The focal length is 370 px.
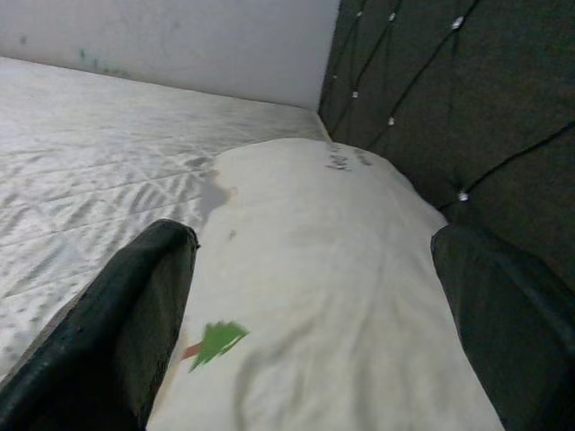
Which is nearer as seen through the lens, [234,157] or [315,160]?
[315,160]

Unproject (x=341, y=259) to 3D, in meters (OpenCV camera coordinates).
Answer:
(0.043, 0.039, 0.295)

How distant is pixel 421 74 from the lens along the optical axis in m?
0.578

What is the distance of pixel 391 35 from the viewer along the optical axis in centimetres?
72.2

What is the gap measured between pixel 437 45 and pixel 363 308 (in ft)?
1.490

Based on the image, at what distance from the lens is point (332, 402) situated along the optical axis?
0.713ft

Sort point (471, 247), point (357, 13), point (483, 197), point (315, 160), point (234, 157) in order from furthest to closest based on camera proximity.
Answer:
1. point (357, 13)
2. point (234, 157)
3. point (315, 160)
4. point (483, 197)
5. point (471, 247)

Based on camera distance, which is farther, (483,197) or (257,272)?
(483,197)

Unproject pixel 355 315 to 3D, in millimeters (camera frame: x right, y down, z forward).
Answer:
(47, 72, 254)

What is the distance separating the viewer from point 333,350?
238mm

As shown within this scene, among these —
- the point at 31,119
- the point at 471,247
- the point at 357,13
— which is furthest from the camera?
the point at 357,13

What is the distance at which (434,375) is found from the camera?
0.225 meters

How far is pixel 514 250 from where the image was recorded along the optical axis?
7.8 cm

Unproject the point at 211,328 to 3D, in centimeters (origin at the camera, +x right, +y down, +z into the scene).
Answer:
(-5.8, 8.9, 27.9)

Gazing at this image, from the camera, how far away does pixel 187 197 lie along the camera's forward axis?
0.662 metres

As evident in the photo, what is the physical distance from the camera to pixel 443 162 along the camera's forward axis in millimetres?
490

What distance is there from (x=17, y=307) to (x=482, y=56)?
0.600 m

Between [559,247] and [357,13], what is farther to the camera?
[357,13]

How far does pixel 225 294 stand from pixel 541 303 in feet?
0.849

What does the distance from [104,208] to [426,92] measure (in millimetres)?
534

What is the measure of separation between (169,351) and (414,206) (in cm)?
35.4

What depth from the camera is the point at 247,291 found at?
29.1 centimetres

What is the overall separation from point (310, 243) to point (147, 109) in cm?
87.2
